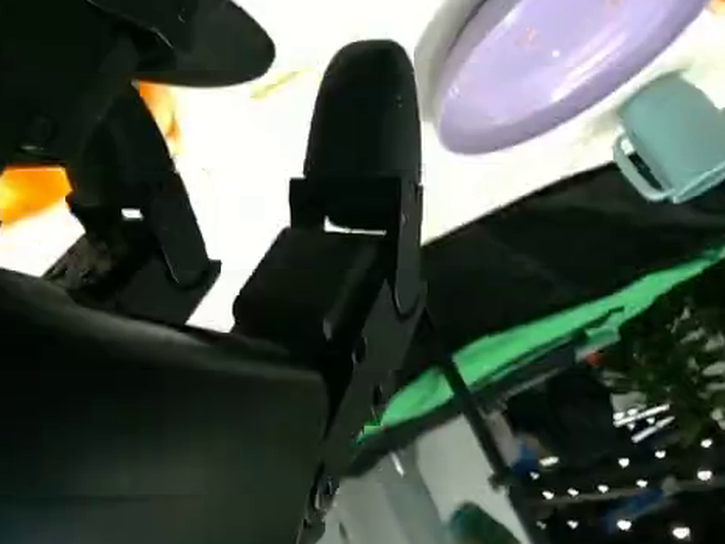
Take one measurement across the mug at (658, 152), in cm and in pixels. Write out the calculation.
Real size ≈ 9.5 cm
Endpoints: (625, 178), (718, 108)
Size in the image = √((718 − 625)² + (178 − 108)²) = 116 px
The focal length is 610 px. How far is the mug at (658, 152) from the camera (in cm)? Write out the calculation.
Depth = focal length × real size ÷ size in the image = 610 × 9.5 ÷ 116 = 50.0 cm
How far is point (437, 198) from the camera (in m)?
0.536
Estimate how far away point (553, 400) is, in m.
3.256
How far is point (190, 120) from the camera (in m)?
0.286
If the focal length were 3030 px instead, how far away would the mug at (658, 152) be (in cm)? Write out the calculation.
Depth = focal length × real size ÷ size in the image = 3030 × 9.5 ÷ 116 = 248.1 cm
